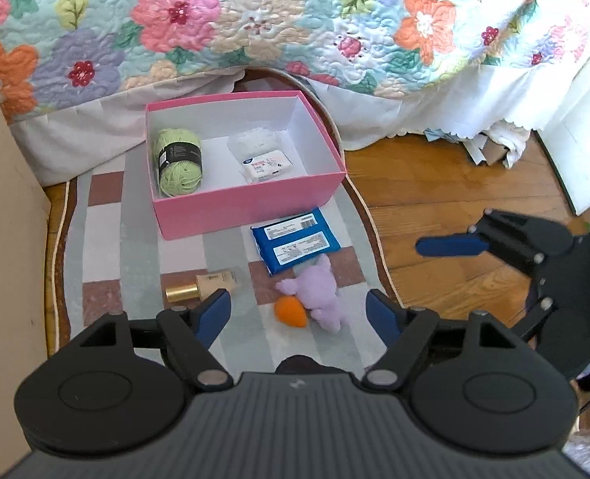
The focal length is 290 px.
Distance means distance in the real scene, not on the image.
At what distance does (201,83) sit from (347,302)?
0.46 metres

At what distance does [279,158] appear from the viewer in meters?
0.49

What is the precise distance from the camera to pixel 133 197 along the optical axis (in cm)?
41.0

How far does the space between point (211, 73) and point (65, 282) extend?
1.380 ft

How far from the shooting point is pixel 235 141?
489mm

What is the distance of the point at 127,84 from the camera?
365 millimetres

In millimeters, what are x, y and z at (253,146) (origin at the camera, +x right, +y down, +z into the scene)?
(-74, -163, 487)

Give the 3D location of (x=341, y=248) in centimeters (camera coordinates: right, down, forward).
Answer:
(7.8, 1.5, 47.4)

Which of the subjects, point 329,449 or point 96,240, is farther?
point 96,240

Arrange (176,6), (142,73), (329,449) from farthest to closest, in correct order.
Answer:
1. (142,73)
2. (176,6)
3. (329,449)

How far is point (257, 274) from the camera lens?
1.353 feet

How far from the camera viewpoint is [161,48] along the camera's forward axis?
1.179 ft

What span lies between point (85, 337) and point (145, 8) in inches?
18.63

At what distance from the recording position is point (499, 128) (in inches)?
27.00

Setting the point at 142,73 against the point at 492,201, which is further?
the point at 492,201

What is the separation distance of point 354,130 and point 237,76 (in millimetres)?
257

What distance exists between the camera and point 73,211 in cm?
36.6

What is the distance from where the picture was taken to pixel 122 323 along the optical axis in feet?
0.25

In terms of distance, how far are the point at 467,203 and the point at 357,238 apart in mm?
386

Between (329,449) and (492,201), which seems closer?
(329,449)

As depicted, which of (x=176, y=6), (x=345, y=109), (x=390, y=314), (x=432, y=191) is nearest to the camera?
(x=390, y=314)

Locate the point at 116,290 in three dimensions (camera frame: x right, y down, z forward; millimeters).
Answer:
(-246, 74, 341)

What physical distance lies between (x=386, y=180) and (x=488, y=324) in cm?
56.0
